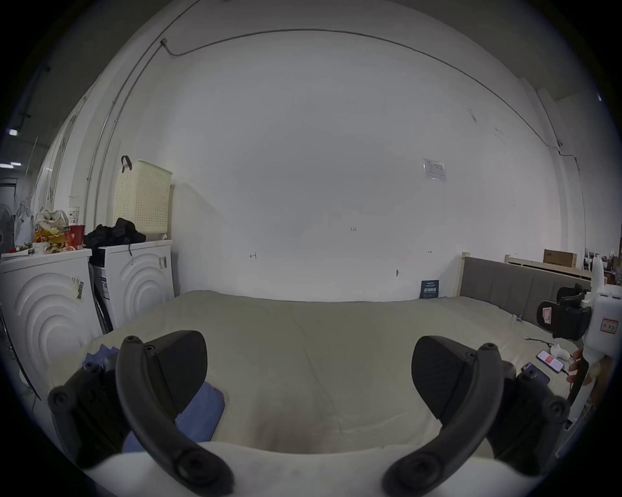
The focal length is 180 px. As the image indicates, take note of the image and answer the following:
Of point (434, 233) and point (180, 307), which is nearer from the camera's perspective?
point (180, 307)

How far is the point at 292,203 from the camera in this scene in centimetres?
115.0

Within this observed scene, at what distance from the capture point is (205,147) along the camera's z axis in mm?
1111

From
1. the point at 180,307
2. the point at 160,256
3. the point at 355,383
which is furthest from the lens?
the point at 160,256

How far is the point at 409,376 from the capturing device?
1.381ft

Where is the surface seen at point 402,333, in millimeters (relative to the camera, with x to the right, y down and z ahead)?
(404, 372, 692)

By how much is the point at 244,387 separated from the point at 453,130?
2162 millimetres

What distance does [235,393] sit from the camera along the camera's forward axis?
13.75 inches

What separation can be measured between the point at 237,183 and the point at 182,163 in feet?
1.854

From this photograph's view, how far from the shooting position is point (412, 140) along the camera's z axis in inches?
43.71

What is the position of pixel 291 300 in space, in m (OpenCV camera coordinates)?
(-0.132, 0.344, 1.190)

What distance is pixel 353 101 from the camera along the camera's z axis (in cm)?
108.4

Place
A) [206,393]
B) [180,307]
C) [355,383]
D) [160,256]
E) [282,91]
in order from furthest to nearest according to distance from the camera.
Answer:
[282,91] → [160,256] → [180,307] → [355,383] → [206,393]

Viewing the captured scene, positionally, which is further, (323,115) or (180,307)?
(323,115)

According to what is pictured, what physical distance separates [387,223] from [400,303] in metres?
0.546

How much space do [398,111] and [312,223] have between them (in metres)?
1.163

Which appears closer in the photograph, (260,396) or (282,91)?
(260,396)

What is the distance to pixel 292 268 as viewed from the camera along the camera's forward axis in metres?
1.179

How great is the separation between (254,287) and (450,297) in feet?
4.830

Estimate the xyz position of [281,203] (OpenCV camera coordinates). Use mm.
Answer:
(-190, -296, 1150)

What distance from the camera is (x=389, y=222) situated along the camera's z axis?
1.164m

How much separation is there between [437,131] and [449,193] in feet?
1.833

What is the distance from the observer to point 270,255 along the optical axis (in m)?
1.173
